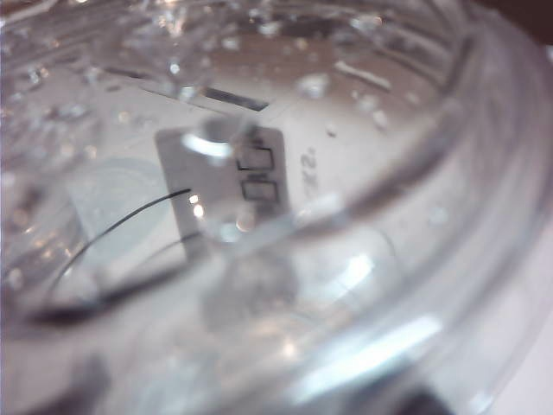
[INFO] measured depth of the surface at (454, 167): 25.2 cm
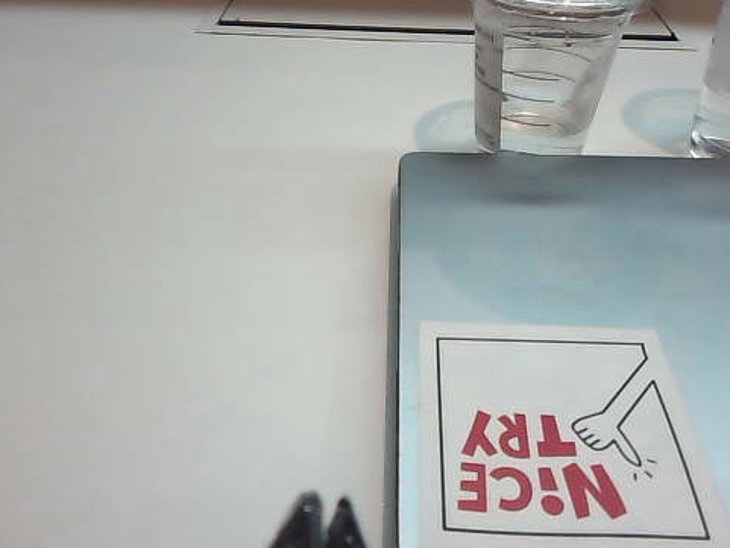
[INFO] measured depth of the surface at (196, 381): 26.6 cm
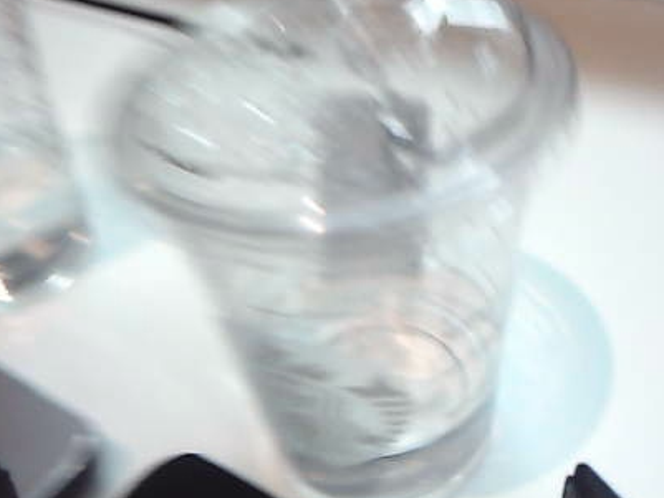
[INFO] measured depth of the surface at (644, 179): 28.9 cm
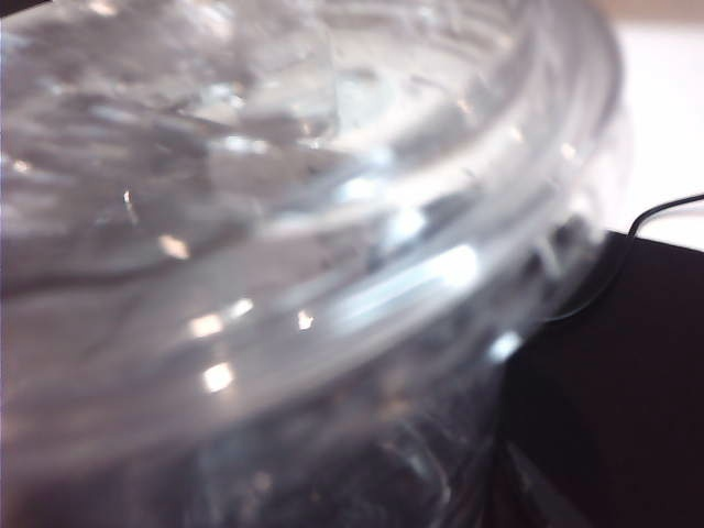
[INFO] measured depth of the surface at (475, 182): 26.1 cm
